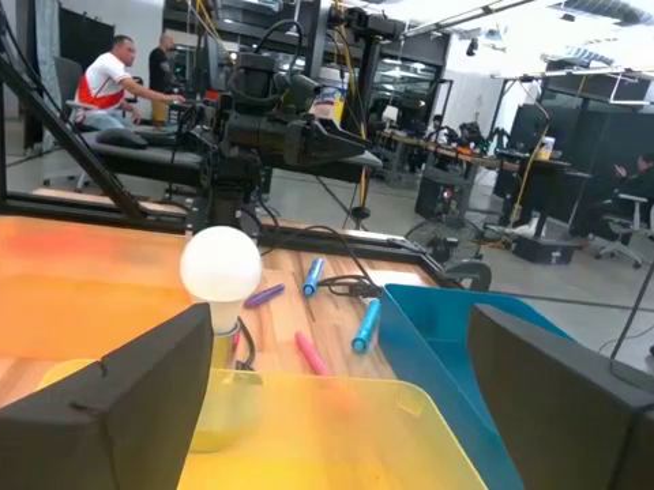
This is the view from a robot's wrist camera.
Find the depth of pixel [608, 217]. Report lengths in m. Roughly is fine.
Approx. 4.8m.
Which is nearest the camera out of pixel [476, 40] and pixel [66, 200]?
Pixel [66, 200].
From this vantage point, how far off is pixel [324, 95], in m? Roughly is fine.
Approx. 1.4m.
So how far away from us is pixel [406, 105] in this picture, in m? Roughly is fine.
Approx. 5.6m.
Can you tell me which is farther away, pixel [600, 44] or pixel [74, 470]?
Pixel [600, 44].
